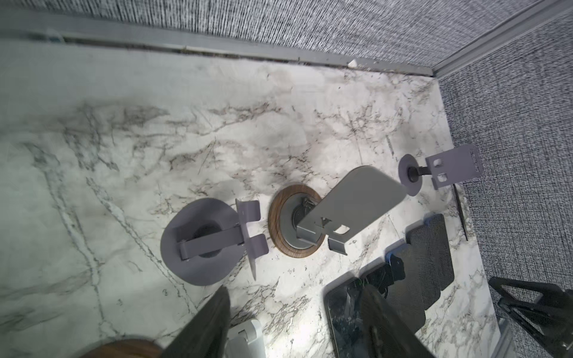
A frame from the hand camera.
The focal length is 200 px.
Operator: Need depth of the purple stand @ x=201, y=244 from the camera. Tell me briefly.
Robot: 7.7 inches.
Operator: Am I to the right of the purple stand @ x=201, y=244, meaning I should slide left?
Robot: yep
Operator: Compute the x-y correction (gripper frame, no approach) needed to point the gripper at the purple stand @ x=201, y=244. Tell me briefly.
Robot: The gripper should go 3.5 inches left and 2.0 inches down.
